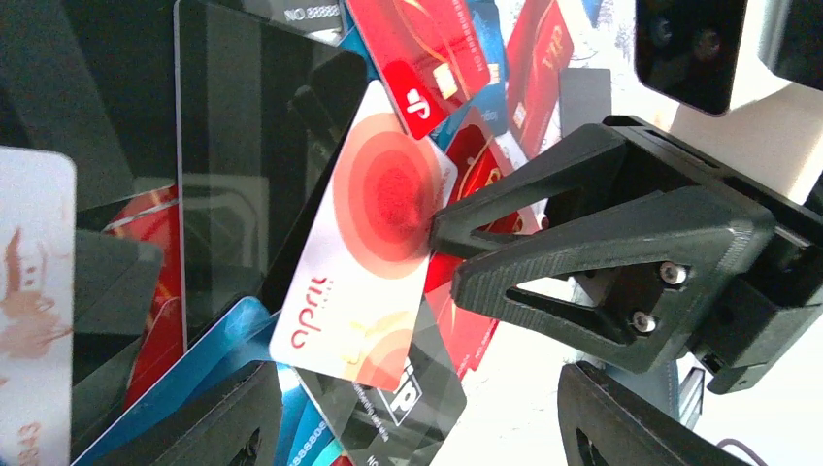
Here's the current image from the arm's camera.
Which side should I shove the glossy black card at [270, 84] from, right or left, so it slides out of the frame across the more distant side edge?
left
Shove the glossy black card at [270, 84] toward the red card at [418, 33]: does it go left or right in this picture?
right
